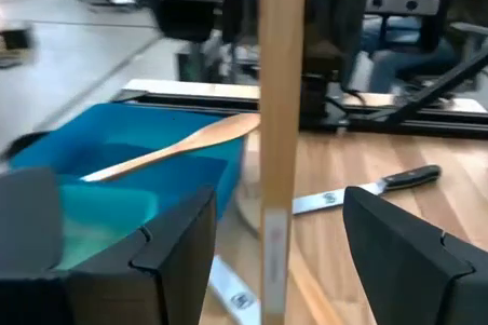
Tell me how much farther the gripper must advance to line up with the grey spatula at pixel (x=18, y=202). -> Looks like 20.6 centimetres.
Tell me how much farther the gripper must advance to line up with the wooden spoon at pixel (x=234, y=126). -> Looks like 39.1 centimetres.
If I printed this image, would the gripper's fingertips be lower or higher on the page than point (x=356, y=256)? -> In the image, the gripper's fingertips appear higher than point (x=356, y=256).
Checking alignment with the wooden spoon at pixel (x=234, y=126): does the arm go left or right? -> That's left.
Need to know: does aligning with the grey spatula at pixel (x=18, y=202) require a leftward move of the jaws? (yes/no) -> yes
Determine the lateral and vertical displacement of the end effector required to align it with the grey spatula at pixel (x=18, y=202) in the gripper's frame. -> The in-plane displacement from the gripper axis to the grey spatula at pixel (x=18, y=202) amounts to 24.0 centimetres left and 11.4 centimetres down.
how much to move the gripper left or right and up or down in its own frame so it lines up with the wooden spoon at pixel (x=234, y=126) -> The gripper should go 3.5 centimetres left and 9.1 centimetres down.
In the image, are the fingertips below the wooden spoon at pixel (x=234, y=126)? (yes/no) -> Yes.
